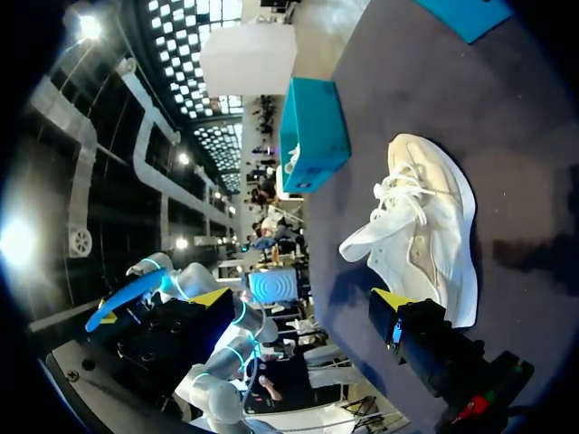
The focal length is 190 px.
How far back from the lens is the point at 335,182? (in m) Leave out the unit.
0.598

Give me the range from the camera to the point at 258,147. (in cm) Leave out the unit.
680.0

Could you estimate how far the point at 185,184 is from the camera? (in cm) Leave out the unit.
646.8

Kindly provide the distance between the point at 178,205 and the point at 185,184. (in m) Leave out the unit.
0.948

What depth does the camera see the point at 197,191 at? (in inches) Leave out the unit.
280.6

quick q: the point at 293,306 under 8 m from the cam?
Yes.

